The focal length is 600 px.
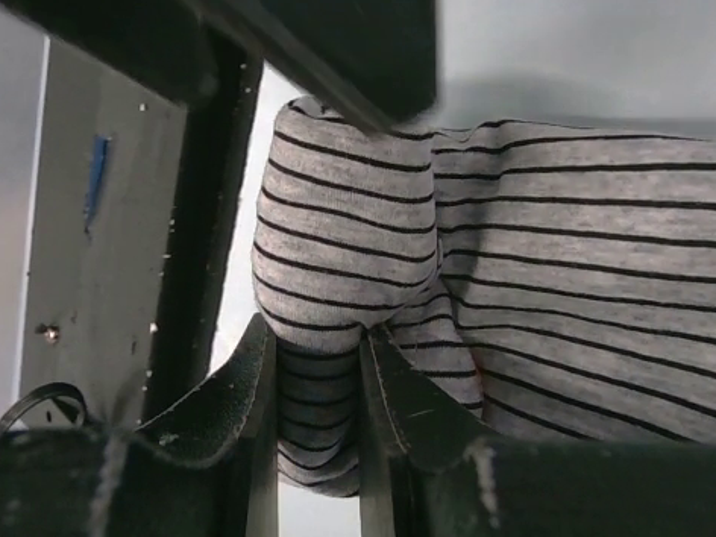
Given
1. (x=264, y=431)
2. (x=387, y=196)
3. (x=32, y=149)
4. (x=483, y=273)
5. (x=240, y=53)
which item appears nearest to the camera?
(x=264, y=431)

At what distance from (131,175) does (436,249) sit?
0.539 feet

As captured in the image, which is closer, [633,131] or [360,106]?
[360,106]

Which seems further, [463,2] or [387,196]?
[463,2]

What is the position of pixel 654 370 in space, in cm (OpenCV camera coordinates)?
(5.9, 2.0, 12.2)

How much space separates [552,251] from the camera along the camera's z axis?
0.433 ft

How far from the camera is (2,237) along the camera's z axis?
339mm

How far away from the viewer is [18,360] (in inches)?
13.07

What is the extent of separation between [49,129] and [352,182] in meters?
0.233

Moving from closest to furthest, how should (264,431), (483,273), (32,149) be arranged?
(264,431) < (483,273) < (32,149)

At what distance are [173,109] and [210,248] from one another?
5.5 cm

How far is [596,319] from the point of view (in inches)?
5.05

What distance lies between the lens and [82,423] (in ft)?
0.909

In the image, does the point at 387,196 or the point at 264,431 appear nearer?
the point at 264,431

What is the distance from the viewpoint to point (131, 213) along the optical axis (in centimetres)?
24.7

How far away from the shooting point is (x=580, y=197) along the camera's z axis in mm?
128

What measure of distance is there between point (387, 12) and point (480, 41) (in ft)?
0.248

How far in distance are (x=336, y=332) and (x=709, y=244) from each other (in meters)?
0.073

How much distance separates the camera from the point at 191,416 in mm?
85

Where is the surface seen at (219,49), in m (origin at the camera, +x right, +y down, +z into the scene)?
(-0.050, -0.080, 0.212)

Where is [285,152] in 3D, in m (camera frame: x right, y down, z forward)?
(-0.015, -0.025, 0.126)

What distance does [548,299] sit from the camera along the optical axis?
0.438ft
